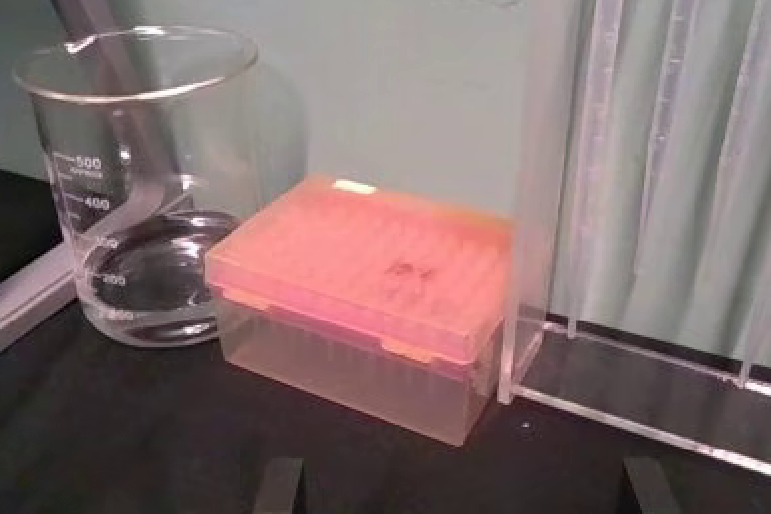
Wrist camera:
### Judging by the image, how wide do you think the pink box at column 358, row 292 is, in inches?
4.6 inches

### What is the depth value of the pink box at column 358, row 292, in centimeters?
29.2 centimeters

